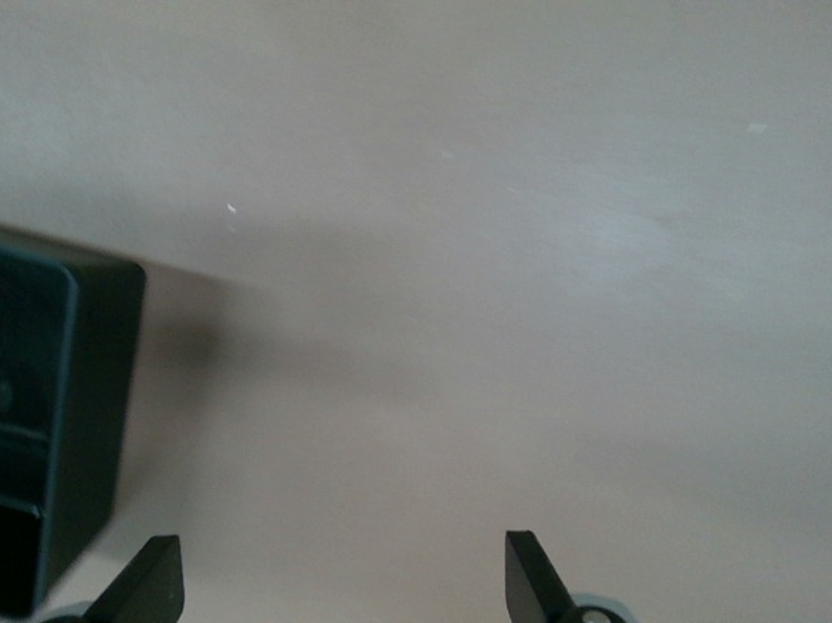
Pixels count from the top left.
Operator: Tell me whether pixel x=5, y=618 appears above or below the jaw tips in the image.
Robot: below
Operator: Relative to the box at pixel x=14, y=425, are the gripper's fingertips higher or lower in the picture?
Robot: lower
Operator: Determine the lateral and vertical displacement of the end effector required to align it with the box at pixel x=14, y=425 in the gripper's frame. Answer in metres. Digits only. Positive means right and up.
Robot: [-0.255, -0.027]
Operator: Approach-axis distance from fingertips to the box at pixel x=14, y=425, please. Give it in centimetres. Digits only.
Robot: 23.5
